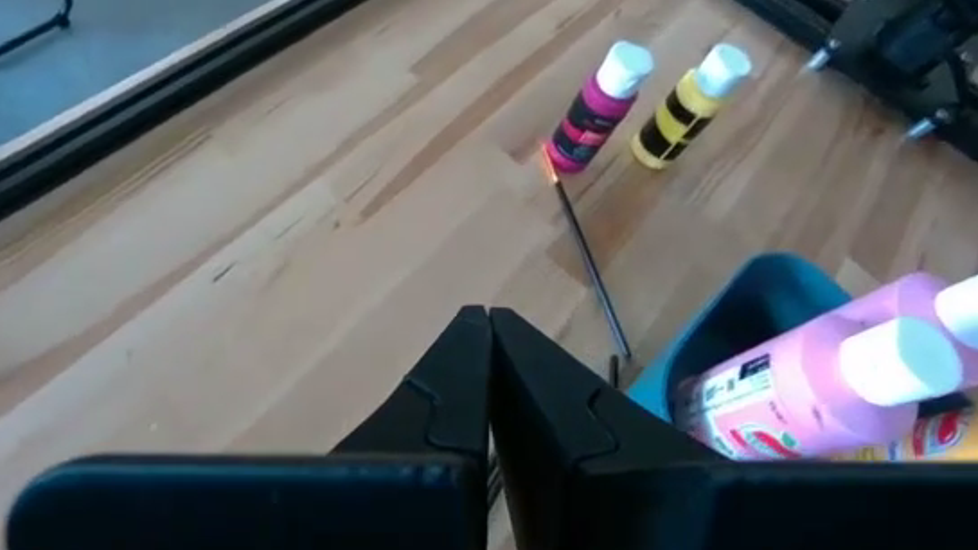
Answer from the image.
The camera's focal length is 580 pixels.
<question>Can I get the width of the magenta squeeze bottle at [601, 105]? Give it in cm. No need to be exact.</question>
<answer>3 cm.</answer>
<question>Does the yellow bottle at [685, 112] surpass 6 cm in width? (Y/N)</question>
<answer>N.</answer>
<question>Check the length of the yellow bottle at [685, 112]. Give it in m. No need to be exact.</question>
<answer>0.10 m.</answer>
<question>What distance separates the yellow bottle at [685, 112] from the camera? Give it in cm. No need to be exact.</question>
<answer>39 cm.</answer>
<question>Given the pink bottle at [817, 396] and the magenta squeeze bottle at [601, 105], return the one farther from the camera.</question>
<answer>The magenta squeeze bottle.</answer>
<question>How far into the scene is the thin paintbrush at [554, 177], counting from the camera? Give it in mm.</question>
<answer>413 mm.</answer>
